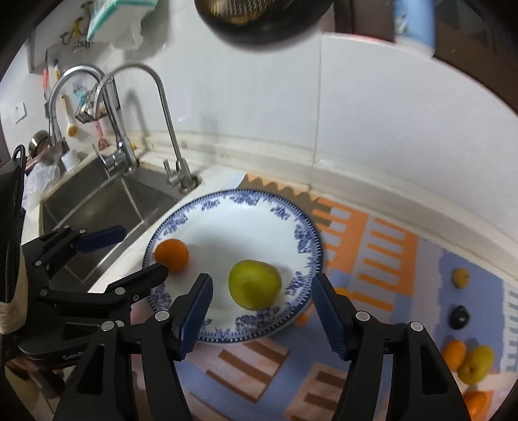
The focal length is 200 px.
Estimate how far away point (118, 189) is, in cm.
41.1
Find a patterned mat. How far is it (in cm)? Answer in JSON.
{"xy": [382, 239], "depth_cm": 23.3}
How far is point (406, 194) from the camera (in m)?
0.235
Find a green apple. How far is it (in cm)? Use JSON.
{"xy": [254, 284], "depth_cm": 16.0}
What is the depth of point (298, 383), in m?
0.130
